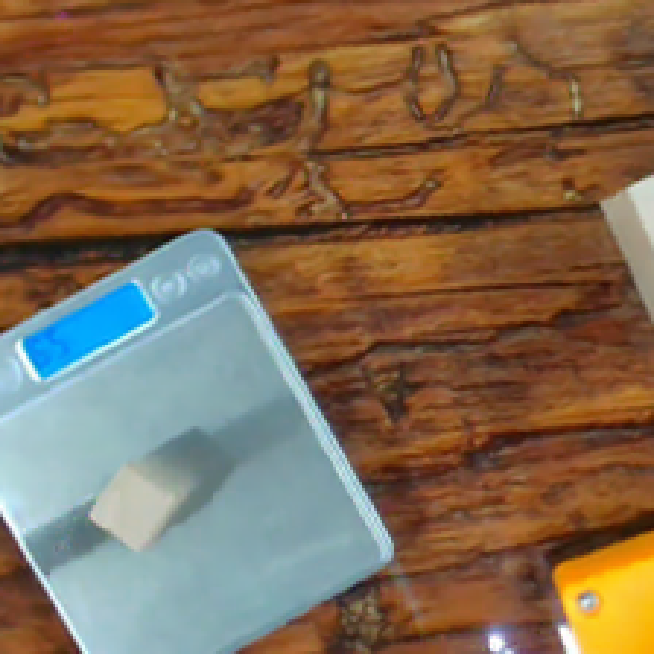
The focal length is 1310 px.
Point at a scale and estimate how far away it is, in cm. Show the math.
Pixel: (138, 383)
Opposite edges: (68, 299), (258, 637)
Apparent span = √((258 − 68)² + (637 − 299)²) = 388 px
Real span ≈ 12.1 cm
Depth = focal length × real span / apparent span = 1310 × 12.1 / 388 = 40.9 cm
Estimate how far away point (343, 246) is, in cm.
41.8
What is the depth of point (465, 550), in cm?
42.2
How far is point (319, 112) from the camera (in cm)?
41.7
